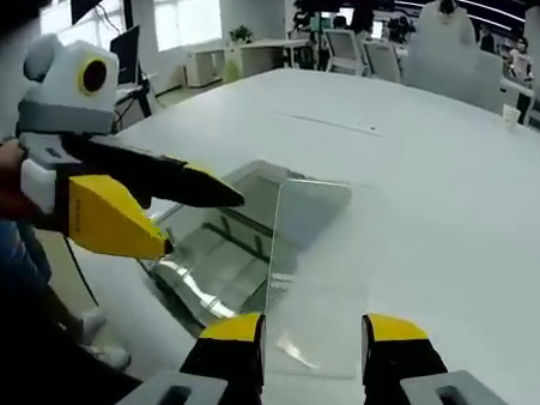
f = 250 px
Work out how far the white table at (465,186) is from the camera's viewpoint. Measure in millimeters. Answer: Approximately 341 millimeters.
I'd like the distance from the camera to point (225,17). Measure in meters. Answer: Close to 4.331 meters.
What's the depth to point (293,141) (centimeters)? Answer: I'd say 50.8 centimeters.
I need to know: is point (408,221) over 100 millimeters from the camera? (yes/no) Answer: yes
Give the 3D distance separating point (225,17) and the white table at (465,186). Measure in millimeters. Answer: They're about 5776 millimeters apart.
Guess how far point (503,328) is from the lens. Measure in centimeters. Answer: Maybe 15.2 centimeters.
